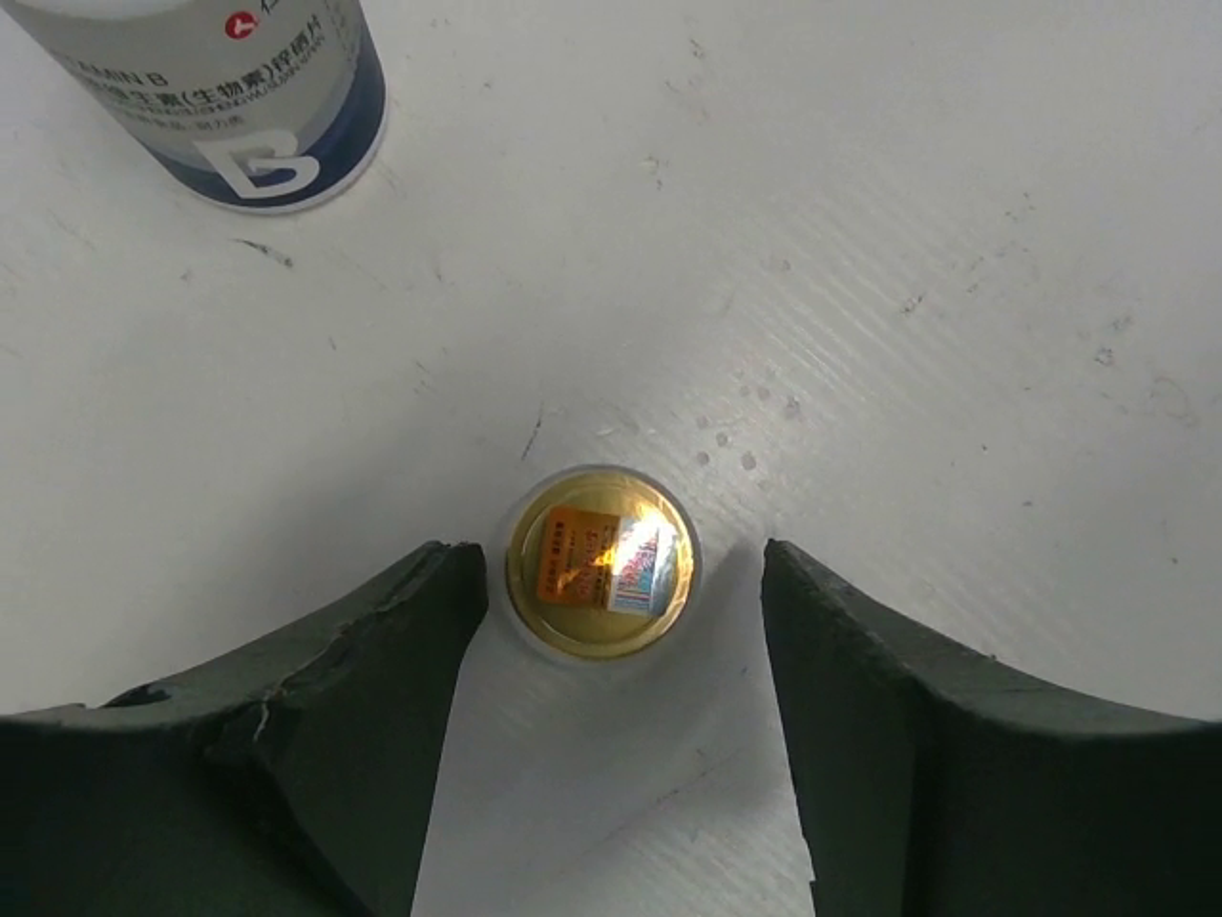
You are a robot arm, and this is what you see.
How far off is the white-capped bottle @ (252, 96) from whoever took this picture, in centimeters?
I'd estimate 11.9 centimeters.
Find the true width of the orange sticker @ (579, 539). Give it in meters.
My estimate is 0.013 meters.
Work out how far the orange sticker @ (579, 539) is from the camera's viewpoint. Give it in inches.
5.5 inches.
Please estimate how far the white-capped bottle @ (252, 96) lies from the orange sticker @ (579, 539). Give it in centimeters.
They're about 9.2 centimeters apart.
